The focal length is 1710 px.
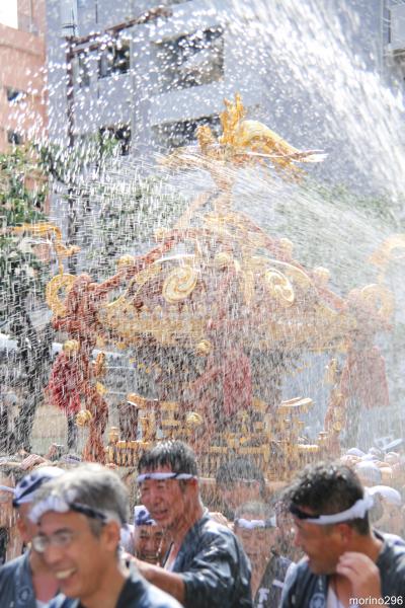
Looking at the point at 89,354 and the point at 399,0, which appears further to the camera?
the point at 399,0

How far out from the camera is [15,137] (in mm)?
27396

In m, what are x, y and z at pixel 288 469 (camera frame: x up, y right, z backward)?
(-1.01, 0.52, -10.42)

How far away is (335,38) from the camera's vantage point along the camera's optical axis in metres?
28.1

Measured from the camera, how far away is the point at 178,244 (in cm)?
1094

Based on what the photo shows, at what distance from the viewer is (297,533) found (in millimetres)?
4483

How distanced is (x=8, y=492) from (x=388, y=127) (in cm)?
1459

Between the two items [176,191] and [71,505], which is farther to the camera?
[176,191]

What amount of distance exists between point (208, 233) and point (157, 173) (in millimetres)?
2873

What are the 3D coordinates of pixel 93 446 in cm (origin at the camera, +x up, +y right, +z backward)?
(-89, -68, -1065)

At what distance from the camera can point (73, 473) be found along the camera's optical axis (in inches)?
158

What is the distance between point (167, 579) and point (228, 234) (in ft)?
19.8

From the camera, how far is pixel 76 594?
383 cm

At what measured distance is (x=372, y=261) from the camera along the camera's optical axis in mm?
10951

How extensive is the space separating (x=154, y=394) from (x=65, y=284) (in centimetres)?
97

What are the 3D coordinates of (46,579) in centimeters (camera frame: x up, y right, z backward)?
(-73, -42, -455)

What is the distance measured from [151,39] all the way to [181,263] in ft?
66.8

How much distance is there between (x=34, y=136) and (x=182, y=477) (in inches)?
840

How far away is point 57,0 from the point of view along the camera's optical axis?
30143mm

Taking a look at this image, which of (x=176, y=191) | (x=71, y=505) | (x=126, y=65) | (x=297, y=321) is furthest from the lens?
(x=126, y=65)

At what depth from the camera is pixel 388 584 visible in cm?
436

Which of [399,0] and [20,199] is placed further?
[399,0]

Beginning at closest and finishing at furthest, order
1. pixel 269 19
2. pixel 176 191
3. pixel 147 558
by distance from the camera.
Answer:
pixel 147 558 < pixel 176 191 < pixel 269 19
